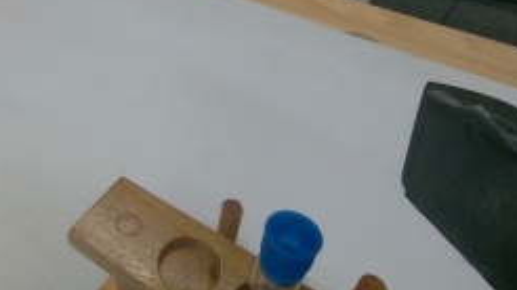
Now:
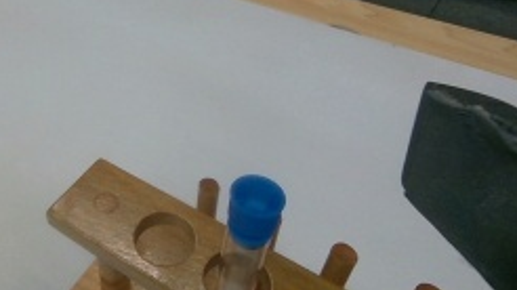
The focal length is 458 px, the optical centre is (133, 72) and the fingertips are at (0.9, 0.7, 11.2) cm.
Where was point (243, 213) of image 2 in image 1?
[278, 252]
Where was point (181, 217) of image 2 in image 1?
[206, 243]
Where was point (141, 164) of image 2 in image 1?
[157, 174]
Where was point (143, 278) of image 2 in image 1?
out of view
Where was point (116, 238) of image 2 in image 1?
[140, 263]
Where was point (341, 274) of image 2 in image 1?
out of view
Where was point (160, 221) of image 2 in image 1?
[184, 245]
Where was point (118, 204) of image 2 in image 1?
[141, 227]
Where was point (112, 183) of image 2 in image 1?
[134, 204]
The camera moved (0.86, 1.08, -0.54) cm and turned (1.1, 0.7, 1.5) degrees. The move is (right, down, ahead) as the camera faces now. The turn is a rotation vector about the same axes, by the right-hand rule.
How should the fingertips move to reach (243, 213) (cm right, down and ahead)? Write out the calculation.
In image 1: (278, 252)
Lens distortion: small
With the camera's turn undone = (278, 252) rotated by (-1.1, -0.7, -1.5) degrees = (278, 258)
Disparity in y = 258 - 213 = 45 px
Pixels from centre = 258 - 72 = 186 px
Depth = (focal length * move down - pixels from centre * move ahead) / disparity = (458 * 1.08 - 186 * (-0.54)) / 45 = (494.64 - (-100.44)) / 45 = 595.08 / 45 = 13.2 cm
Right of the camera = (x - centre x) * depth / focal length = (243 - 133) * 13.2 / 458 = 3.2 cm
Down from the camera = (y - centre y) * depth / focal length = (213 - 72) * 13.2 / 458 = 4.1 cm
From the fingertips = (right, down, depth) - fingertips = (3.2, 4.1, 13.2) - (0.9, 0.7, 11.2) = (2.3, 3.4, 2.0) cm
If I closed now, would that point be between the fingertips? no
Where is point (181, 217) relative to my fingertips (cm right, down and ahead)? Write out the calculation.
In image 1: (206, 243)
Lens distortion: small
With the camera's turn undone = (206, 243) rotated by (-1.1, -0.7, -1.5) degrees = (205, 251)
Disparity in y = 251 - 217 = 34 px
Pixels from centre = 251 - 72 = 179 px
Depth = (focal length * move down - pixels from centre * move ahead) / disparity = (458 * 1.08 - 179 * (-0.54)) / 34 = (494.64 - (-96.66)) / 34 = 591.3 / 34 = 17.4 cm
Right of the camera = (x - centre x) * depth / focal length = (181 - 133) * 17.4 / 458 = 1.8 cm
Down from the camera = (y - centre y) * depth / focal length = (217 - 72) * 17.4 / 458 = 5.5 cm
From the fingertips = (right, down, depth) - fingertips = (1.8, 5.5, 17.4) - (0.9, 0.7, 11.2) = (0.9, 4.8, 6.2) cm
If I closed now, would that point be between the fingertips? no
